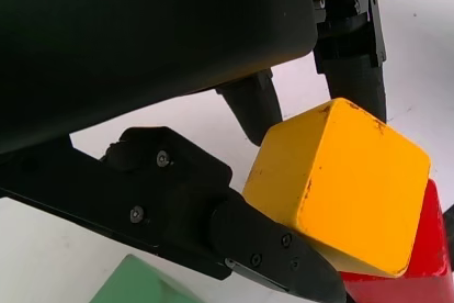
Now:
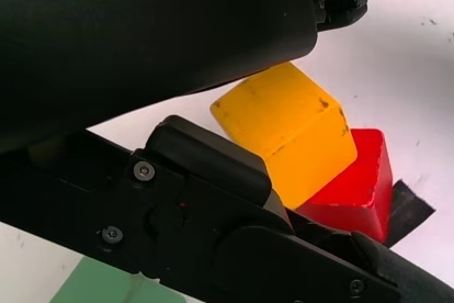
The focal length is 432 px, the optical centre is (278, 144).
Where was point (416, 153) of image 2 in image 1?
out of view
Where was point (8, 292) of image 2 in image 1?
[50, 292]
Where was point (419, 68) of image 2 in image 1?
out of view
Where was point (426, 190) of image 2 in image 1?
out of view
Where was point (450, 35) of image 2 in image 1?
out of view
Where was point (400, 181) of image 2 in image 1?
out of view
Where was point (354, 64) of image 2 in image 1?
[410, 74]
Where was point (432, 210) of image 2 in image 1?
out of view
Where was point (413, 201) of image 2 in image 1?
out of view
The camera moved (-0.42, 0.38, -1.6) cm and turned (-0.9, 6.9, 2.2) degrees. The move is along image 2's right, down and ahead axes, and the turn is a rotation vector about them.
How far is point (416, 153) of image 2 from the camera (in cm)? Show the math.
Same point in image 1: out of view, so can't triangulate
Depth ≈ 27.7 cm
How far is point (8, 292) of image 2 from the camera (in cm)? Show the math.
Same point in image 1: (50, 292)
Lens distortion: small
Corrected for the turn = (50, 292) rotated by (0.9, -6.9, -2.2) degrees = (-13, 305)
Disparity in x = -13 - 8 = -21 px
Pixels from centre = -13 - 278 = -291 px
Depth = (focal length * move right - pixels from centre * move ahead) / disparity = (432 * (-0.42) - (-291) * (-1.6)) / (-21) = (-181.44 - 465.6) / (-21) = -647.04 / (-21) = 30.8 cm
